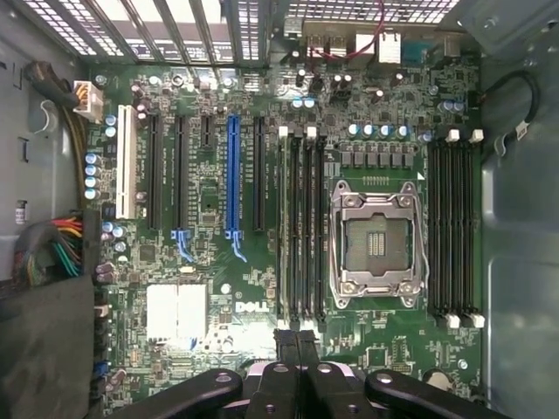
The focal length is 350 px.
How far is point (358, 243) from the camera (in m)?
0.278
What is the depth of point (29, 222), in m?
0.216
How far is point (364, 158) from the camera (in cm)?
28.1
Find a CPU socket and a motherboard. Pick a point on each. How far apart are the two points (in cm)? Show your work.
CPU socket: pixel (377, 259), depth ≈ 27.9 cm
Motherboard: pixel (298, 196), depth ≈ 27.8 cm
Difference across the image ≈ 8.2 cm
Depth difference = 27.9 - 27.8 = 0.1 cm
Total distance = sqrt(difference across the image^2 + depth difference^2) = sqrt(8.2^2 + 0.1^2) = 8.2 cm
